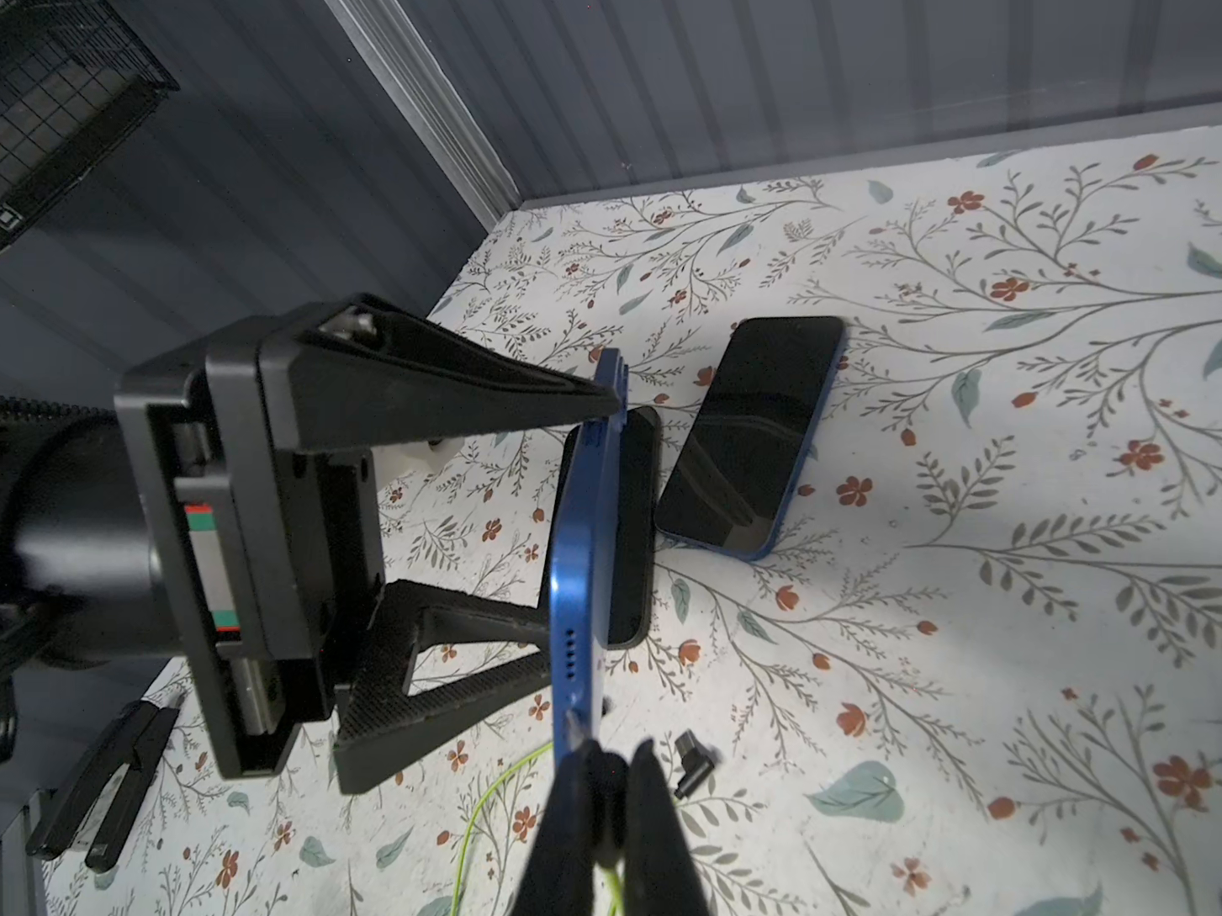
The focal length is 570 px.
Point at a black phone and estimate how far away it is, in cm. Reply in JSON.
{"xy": [734, 480], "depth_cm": 30.7}
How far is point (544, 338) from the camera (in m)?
0.49
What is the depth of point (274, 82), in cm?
55.2
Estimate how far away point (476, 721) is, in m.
0.16
